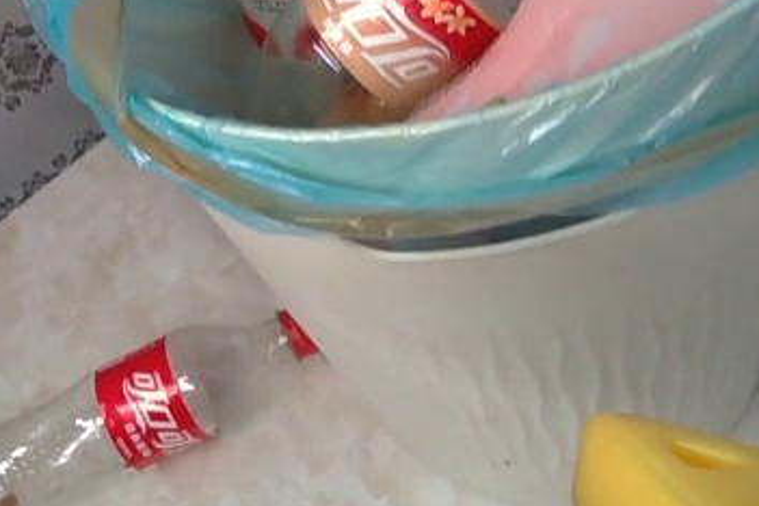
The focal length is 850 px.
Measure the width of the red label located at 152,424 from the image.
1.7 inches
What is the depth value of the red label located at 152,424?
18.0 inches
